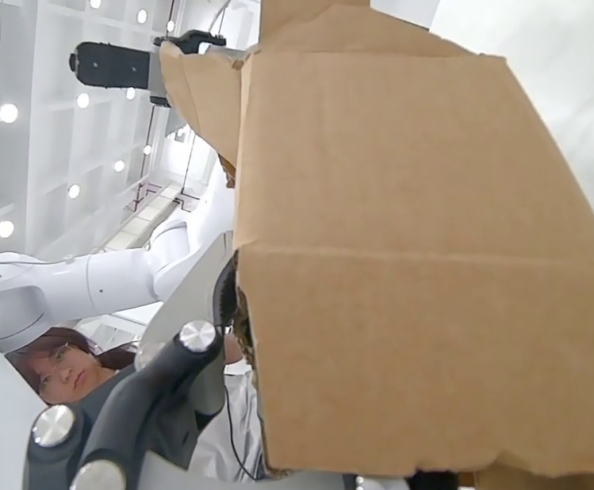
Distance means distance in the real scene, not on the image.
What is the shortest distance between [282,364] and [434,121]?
0.239 ft

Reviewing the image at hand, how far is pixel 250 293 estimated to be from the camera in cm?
6.6

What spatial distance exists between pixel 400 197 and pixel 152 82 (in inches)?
6.84

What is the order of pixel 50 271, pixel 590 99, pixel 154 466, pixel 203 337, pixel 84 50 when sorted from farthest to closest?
pixel 50 271, pixel 590 99, pixel 84 50, pixel 203 337, pixel 154 466

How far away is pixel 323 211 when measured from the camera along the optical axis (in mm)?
77

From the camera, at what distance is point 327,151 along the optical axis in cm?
8.9

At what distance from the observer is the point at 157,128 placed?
670.6cm

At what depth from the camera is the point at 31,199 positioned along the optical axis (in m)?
4.68

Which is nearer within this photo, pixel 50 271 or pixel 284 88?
pixel 284 88

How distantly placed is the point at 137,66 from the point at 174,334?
0.16 meters

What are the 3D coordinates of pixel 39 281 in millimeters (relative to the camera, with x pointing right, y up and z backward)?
(-352, -51, -481)

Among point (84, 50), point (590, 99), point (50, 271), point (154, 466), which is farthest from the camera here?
point (50, 271)

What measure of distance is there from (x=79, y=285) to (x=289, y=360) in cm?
53.3

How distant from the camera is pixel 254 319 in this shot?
0.209 ft

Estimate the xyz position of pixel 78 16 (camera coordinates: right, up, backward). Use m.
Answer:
(-2.876, 3.018, -4.486)

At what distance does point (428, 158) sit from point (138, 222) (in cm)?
716.8

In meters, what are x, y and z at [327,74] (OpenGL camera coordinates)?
(0.008, 0.048, -0.106)

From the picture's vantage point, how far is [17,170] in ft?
14.30

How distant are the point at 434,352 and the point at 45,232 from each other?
6357 millimetres

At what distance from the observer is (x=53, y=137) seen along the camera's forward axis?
481.7 cm

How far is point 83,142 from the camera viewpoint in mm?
5413

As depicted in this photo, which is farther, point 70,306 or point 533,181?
point 70,306

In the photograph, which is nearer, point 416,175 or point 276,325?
point 276,325
